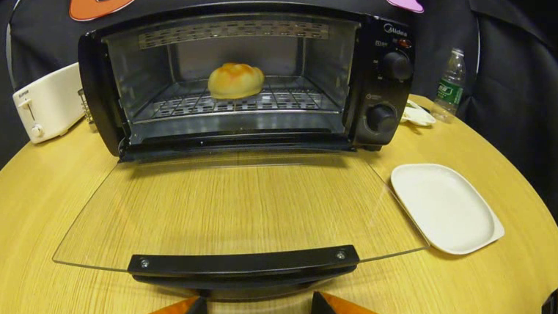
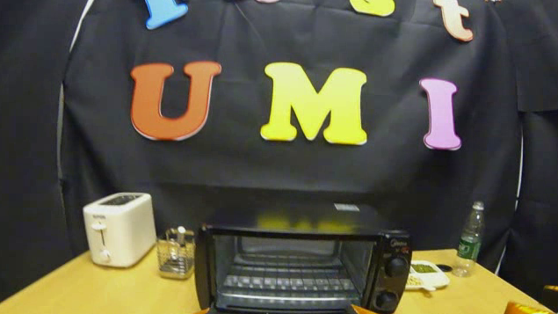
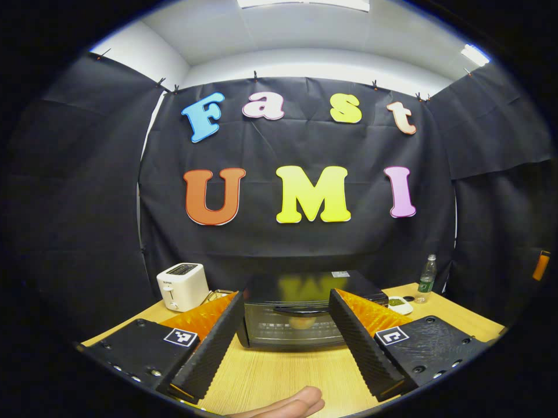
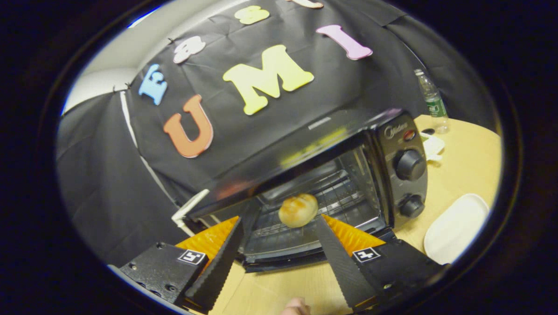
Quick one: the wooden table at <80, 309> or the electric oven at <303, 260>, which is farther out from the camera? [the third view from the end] The electric oven
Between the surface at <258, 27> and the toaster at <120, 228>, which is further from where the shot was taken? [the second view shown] The surface at <258, 27>
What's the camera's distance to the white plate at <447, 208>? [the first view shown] 7.8 inches
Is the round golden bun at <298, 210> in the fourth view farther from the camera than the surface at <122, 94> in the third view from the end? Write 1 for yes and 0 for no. 0
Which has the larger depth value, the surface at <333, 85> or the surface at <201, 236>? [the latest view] The surface at <333, 85>
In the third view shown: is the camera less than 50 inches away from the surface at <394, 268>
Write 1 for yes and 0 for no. 1
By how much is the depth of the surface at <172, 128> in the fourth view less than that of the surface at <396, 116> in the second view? 8.0 inches
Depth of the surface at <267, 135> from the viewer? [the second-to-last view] 32.2 inches
